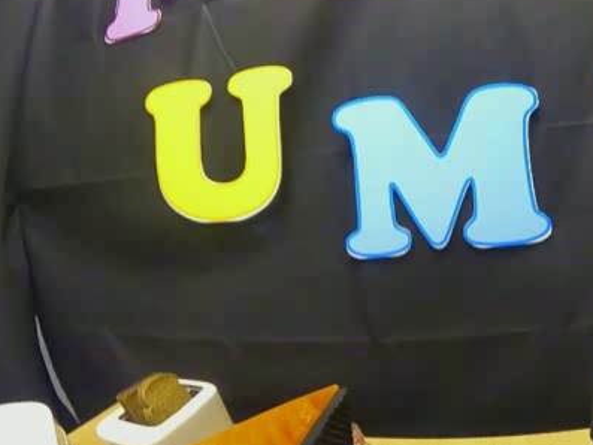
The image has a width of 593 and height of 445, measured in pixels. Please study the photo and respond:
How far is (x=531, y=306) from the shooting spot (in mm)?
733

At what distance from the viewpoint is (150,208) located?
39.52 inches

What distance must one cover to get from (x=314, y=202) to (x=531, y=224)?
38.8 cm

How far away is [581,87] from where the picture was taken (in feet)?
2.242

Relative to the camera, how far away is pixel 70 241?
1.041 m

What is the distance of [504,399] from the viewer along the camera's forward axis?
757 mm

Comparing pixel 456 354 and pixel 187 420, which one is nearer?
pixel 187 420

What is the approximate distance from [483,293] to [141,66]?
0.894 meters

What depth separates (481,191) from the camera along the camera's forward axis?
2.499 feet

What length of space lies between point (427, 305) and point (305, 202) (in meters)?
0.304

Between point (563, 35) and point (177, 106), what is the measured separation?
0.779m

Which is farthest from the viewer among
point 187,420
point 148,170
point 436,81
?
point 148,170

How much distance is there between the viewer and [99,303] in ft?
3.396

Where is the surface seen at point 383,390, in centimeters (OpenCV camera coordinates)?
(14.2, 36.0, 85.3)

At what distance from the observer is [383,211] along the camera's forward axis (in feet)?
2.734

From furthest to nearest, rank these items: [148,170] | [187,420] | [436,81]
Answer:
[148,170], [436,81], [187,420]

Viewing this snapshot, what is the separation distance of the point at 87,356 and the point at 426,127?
0.943m

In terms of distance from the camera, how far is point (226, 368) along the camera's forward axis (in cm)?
97.1

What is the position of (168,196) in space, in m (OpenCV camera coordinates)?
(-0.274, -0.056, 0.988)

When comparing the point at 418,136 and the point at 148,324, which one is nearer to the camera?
the point at 418,136

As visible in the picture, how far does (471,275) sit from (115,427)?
2.122 feet

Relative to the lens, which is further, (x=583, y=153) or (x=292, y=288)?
(x=292, y=288)

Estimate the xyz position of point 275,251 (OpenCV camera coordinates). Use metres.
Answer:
(-0.042, 0.062, 0.918)
